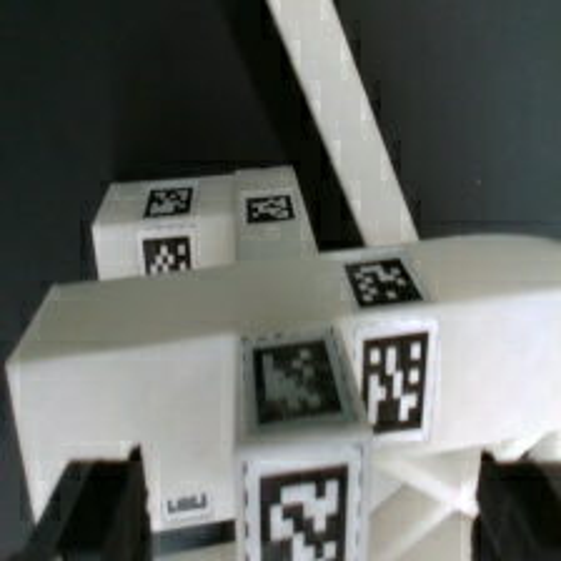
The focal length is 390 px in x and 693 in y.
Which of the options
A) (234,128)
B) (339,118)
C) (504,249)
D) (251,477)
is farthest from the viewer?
(234,128)

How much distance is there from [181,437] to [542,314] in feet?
0.37

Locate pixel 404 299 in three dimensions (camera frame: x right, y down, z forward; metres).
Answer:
(0.037, 0.004, 0.121)

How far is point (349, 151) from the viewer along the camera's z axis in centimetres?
17.6

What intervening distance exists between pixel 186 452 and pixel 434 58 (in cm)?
16.1

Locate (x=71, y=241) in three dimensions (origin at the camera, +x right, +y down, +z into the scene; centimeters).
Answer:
(-10.7, -1.0, 20.0)

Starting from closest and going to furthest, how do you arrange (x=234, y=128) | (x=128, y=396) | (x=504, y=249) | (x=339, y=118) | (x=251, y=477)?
(x=251, y=477) < (x=128, y=396) < (x=504, y=249) < (x=339, y=118) < (x=234, y=128)

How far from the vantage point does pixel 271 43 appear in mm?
190

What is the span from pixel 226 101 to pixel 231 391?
0.10 metres

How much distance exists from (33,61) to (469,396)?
196 millimetres

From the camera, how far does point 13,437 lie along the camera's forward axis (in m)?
0.22

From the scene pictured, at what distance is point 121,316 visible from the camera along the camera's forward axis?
11.9cm

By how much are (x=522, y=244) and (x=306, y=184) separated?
101mm

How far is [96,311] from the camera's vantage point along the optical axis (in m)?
0.12

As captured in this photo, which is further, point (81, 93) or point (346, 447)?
point (81, 93)

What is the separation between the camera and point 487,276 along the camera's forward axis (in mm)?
128

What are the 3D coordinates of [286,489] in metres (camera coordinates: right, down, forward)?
(0.000, 0.026, 0.087)

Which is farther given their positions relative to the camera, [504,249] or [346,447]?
[504,249]

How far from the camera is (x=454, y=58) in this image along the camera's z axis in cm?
20.2

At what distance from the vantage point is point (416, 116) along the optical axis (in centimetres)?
20.7

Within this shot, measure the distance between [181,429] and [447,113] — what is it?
6.46 inches

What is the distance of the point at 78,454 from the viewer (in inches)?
4.58

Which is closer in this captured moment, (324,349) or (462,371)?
(324,349)
